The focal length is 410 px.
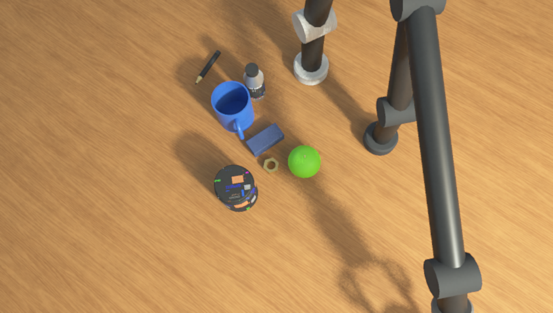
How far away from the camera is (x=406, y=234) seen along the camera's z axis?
88.3 centimetres

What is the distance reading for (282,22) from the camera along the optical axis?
1058 mm

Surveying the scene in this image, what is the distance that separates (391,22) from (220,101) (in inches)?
19.18

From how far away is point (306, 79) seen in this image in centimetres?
97.5

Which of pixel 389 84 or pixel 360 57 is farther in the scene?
pixel 360 57

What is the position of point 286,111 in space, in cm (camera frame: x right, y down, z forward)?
(2.4, -10.8, 98.2)

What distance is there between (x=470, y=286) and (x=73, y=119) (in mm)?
927

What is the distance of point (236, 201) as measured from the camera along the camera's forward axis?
0.816 metres

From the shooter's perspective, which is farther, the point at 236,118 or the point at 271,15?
the point at 271,15

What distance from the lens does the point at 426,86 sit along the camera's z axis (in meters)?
0.584

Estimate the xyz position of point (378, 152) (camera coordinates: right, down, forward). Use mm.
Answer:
(230, -8, 917)

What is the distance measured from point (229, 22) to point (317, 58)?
0.293m

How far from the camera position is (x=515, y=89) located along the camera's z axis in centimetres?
97.3

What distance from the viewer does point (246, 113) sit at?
2.946 feet

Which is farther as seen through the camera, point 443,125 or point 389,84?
point 389,84

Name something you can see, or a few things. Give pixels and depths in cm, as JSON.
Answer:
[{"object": "jar", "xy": [236, 188], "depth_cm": 82.1}, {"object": "mug", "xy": [233, 104], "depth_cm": 99.0}, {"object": "marker", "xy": [208, 66], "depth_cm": 101.5}, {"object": "nut", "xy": [268, 162], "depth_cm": 93.5}]

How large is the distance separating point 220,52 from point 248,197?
1.341 ft

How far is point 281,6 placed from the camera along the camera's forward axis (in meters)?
1.073
